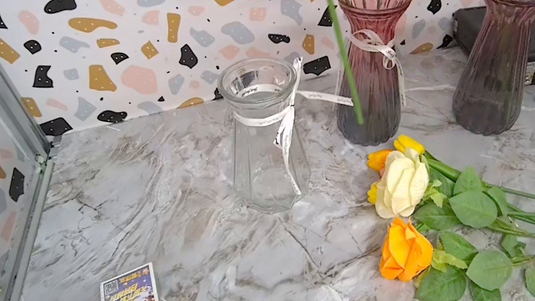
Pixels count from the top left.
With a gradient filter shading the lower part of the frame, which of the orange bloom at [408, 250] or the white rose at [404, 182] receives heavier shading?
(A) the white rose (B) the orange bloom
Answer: (B)
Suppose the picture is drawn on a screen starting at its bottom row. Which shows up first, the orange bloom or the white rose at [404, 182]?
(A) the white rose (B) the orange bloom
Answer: (B)
